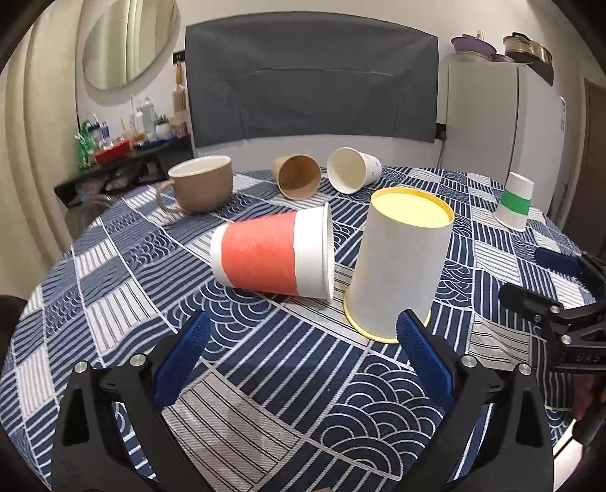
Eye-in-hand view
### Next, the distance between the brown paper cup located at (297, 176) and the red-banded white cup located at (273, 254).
About 24.2 centimetres.

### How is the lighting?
The scene is evenly lit and easy to see.

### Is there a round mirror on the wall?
Yes, a round mirror hangs on the wall.

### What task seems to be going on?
Picking up or arranging cups

